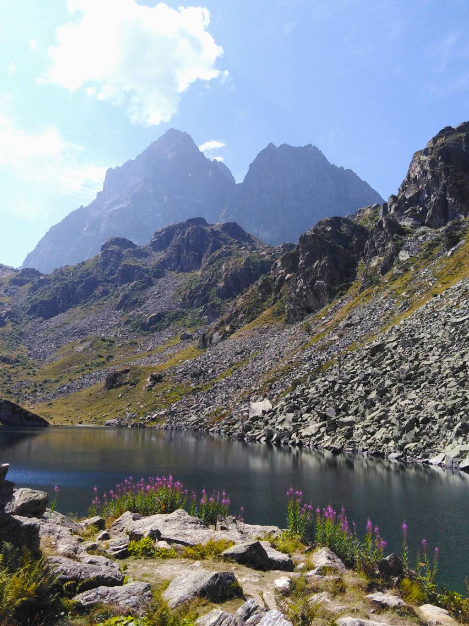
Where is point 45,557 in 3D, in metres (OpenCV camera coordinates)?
(-6.02, 7.77, 12.66)

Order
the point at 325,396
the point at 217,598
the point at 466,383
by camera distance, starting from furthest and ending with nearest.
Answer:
1. the point at 325,396
2. the point at 466,383
3. the point at 217,598

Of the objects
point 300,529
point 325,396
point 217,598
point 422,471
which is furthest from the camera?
point 325,396

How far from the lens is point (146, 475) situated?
152 feet

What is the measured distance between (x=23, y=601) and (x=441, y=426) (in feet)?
174

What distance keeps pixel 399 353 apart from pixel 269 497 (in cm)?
4651

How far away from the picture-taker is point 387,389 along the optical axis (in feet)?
216

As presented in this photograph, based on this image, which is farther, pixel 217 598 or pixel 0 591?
pixel 217 598

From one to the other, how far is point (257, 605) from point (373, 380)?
214 feet

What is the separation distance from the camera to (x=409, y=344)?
7238 centimetres

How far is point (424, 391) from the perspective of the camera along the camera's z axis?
192 feet

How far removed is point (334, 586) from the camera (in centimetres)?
1424

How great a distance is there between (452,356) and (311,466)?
96.3ft

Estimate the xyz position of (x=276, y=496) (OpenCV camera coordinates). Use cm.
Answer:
(383, 1661, 3594)

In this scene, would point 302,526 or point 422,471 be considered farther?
point 422,471

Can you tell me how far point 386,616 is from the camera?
40.9ft

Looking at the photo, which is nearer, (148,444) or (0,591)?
(0,591)

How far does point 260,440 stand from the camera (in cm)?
7931

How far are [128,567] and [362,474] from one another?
35.1 metres

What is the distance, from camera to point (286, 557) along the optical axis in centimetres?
1705

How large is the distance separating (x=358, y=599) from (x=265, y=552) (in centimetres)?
438

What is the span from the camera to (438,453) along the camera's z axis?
1914 inches

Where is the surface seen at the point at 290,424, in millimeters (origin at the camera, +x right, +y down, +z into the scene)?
(10745, 21403, 76125)
